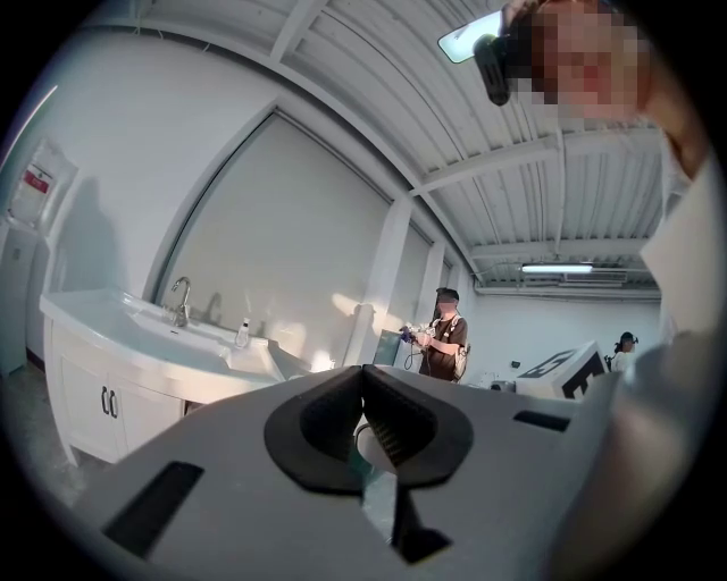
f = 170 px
Q1. Okay, the surface at (429, 152) versus the surface at (265, 257): which one's closer to the camera?
A1. the surface at (265, 257)

Q2. The surface at (429, 152) and the surface at (333, 188): distance?
A2. approx. 3.5 ft

Q3. What's the 3D distance the surface at (265, 257) to the surface at (514, 337)?
A3. approx. 14.2 ft

Q4. For the surface at (259, 163) and the surface at (333, 188), which is farther from the camera?
A4. the surface at (333, 188)

Q5. Is the surface at (302, 326) more than 7.9 ft from where the picture was taken? (yes/no)
A5. no

